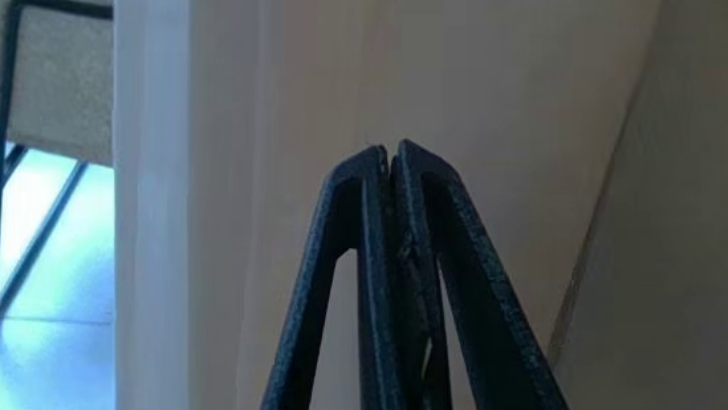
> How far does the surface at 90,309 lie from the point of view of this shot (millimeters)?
1668mm
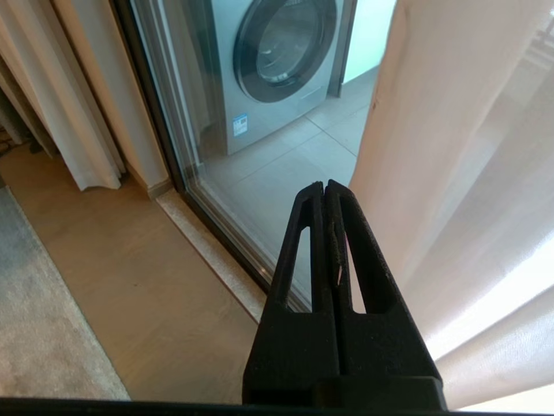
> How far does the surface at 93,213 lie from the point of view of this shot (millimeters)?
1486mm
